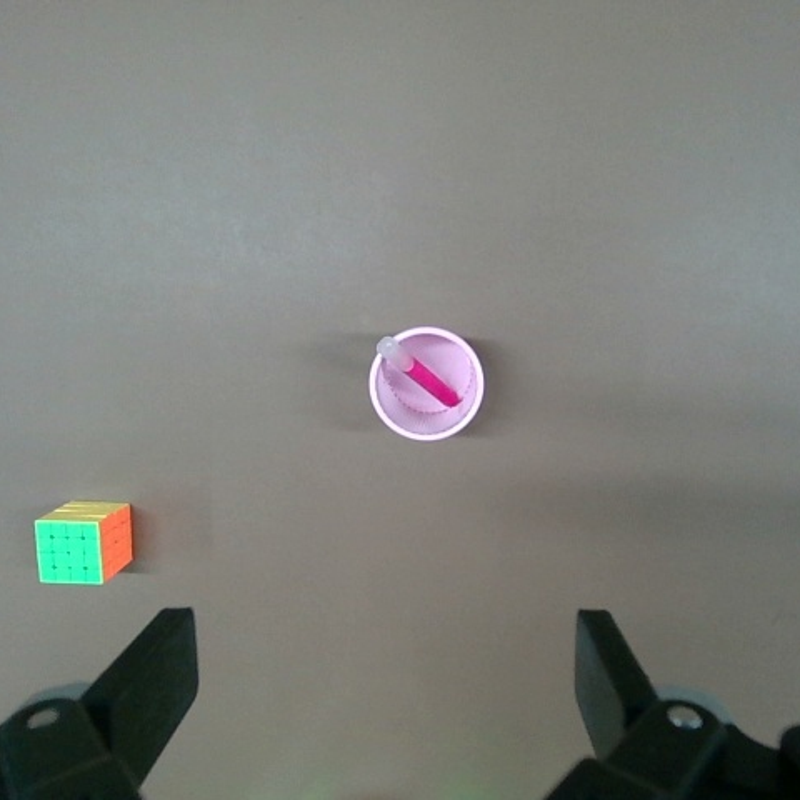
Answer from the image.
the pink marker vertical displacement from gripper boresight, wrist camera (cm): 7.6 up
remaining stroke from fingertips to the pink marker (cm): 33.9
